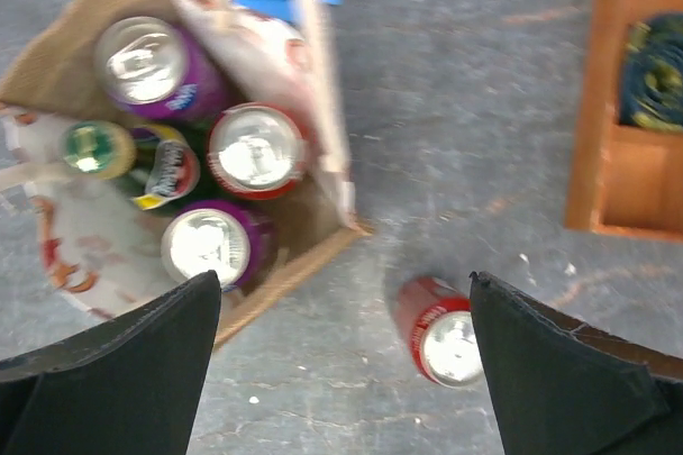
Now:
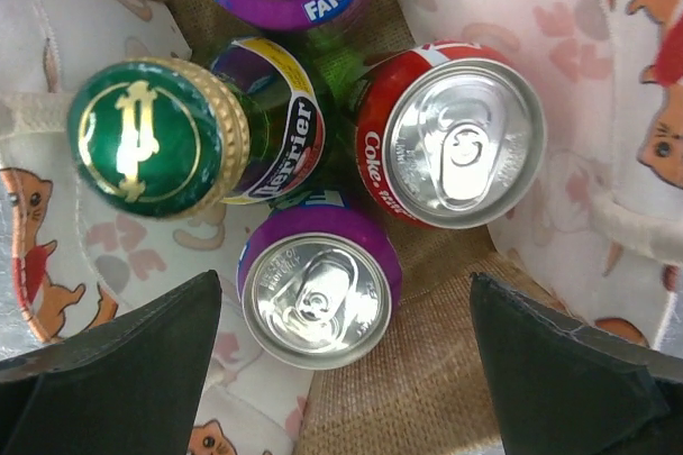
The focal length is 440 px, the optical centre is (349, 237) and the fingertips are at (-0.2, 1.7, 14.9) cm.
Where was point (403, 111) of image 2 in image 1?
[222, 138]
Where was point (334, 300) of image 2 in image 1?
[213, 245]
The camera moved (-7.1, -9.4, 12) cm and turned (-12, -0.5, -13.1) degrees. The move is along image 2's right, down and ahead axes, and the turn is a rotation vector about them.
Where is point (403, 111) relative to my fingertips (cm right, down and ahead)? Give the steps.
In image 1: (222, 138)
Lens distortion: small
With the camera's turn undone = (222, 138) rotated by (12, 0.5, 13.1) degrees = (255, 7)
Shift in x = 255 - 403 = -148 px
Pixels from centre = 255 - 349 = -94 px
Depth = (focal length × move right - pixels from centre × move ahead) / shift = (440 × (-7.1) - (-94) × 12) / (-148) = (-3124 - (-1128)) / (-148) = -1996 / (-148) = 13.5 cm
Right of the camera = (x - centre x) × depth / focal length = (403 - 349) × 13.5 / 440 = 1.7 cm
Down from the camera = (y - centre y) × depth / focal length = (111 - 237) × 13.5 / 440 = -3.9 cm
From the fingertips = (right, down, depth) - fingertips = (1.7, -3.9, 13.5) - (-0.2, 1.7, 14.9) = (1.9, -5.6, -1.4) cm
Between the fingers? no
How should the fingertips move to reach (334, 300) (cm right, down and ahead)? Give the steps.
In image 1: (213, 245)
Lens distortion: small
With the camera's turn undone = (213, 245) rotated by (12, 0.5, 13.1) degrees = (226, 121)
Shift in y = 121 - 300 = -179 px
Pixels from centre = 121 - 237 = -116 px
Depth = (focal length × move down - pixels from centre × move ahead) / shift = (440 × (-9.4) - (-116) × 12) / (-179) = (-4136 - (-1392)) / (-179) = -2744 / (-179) = 15.3 cm
Right of the camera = (x - centre x) × depth / focal length = (334 - 349) × 15.3 / 440 = -0.5 cm
Down from the camera = (y - centre y) × depth / focal length = (300 - 237) × 15.3 / 440 = 2.2 cm
From the fingertips = (right, down, depth) - fingertips = (-0.5, 2.2, 15.3) - (-0.2, 1.7, 14.9) = (-0.3, 0.5, 0.4) cm
Between the fingers? yes
